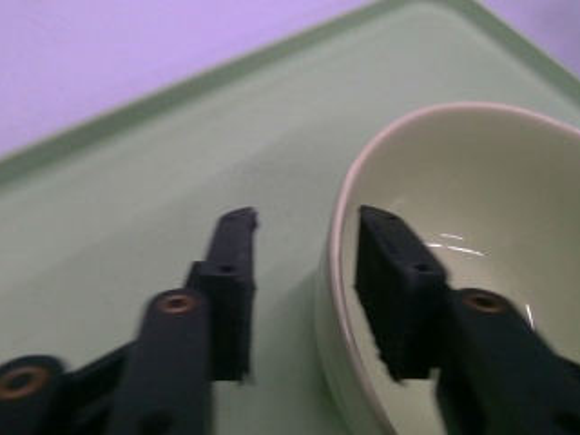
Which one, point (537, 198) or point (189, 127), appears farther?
point (189, 127)

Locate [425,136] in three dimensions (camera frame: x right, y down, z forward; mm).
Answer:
(43, -26, 129)

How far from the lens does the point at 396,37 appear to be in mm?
242

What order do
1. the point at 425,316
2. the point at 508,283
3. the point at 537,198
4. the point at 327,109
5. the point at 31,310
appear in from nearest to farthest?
the point at 425,316 → the point at 31,310 → the point at 537,198 → the point at 508,283 → the point at 327,109

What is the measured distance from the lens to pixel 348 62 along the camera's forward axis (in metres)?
0.220

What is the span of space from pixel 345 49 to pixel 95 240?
0.552ft

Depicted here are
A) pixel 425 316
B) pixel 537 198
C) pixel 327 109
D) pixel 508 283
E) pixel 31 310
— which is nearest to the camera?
pixel 425 316

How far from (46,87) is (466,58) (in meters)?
0.236

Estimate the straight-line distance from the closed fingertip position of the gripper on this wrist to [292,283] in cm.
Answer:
4.0

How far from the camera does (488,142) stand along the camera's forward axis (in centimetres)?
13.5

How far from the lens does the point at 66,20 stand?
0.185m

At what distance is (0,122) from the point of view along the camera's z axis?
151 mm

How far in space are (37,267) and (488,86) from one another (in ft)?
0.831

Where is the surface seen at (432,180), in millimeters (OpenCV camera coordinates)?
(53, -14, 151)

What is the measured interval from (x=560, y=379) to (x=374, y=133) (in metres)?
0.158

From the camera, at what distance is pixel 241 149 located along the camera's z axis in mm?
173

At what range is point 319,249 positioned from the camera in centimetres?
16.0

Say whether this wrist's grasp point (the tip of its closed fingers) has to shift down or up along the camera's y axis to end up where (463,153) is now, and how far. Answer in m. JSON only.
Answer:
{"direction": "up", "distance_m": 0.030}

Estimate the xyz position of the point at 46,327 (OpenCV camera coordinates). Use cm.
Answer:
(-7.8, 3.5, 12.1)

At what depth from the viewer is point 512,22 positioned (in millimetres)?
288

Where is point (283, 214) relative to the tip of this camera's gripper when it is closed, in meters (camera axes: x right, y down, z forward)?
(-0.006, -0.009, 0.050)

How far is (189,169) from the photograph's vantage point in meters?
0.162

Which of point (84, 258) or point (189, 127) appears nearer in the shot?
point (84, 258)

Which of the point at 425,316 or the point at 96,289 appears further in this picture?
the point at 96,289

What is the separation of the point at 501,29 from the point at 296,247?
0.710ft

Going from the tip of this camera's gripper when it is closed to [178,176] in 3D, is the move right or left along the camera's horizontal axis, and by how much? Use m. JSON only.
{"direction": "left", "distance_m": 0.048}
